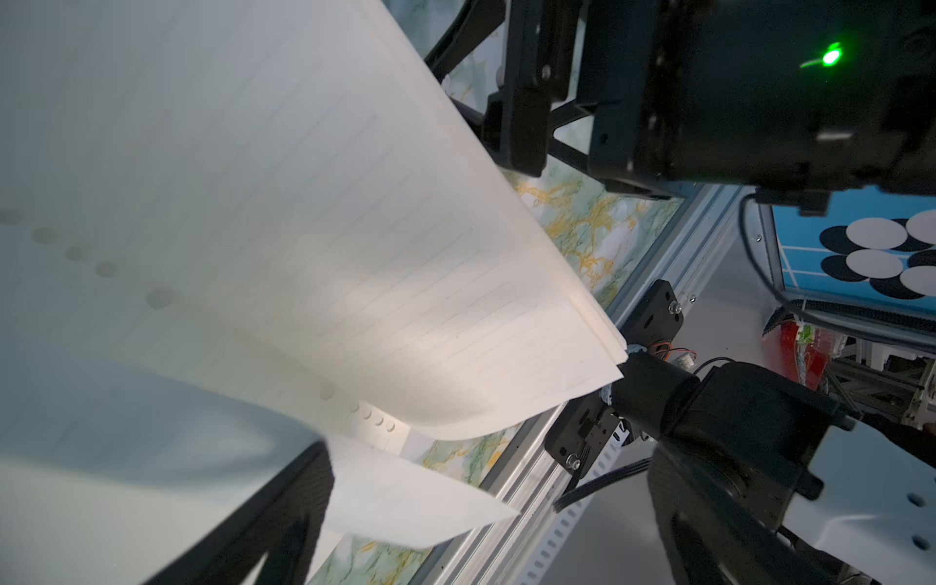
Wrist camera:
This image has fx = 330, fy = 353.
Lateral shift needed to align the end effector with the notebook located at (375, 236)? Answer: Left 3.3 centimetres
I need the approach-axis distance from the fingertips to the notebook located at (375, 236). Answer: 3.4 centimetres
